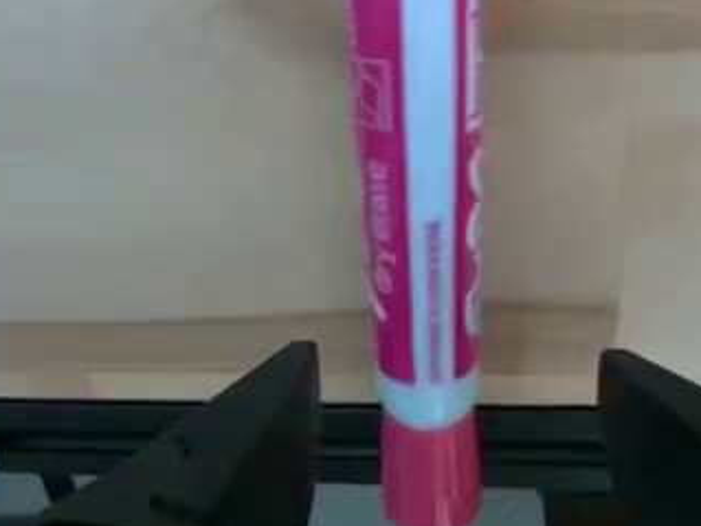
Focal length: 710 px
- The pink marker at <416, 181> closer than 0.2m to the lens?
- yes
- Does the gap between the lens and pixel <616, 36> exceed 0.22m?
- no
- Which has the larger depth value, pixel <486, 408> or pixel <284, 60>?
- Pixel <486, 408> is further.
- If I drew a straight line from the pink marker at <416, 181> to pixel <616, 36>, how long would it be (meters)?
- About 0.036m apart.
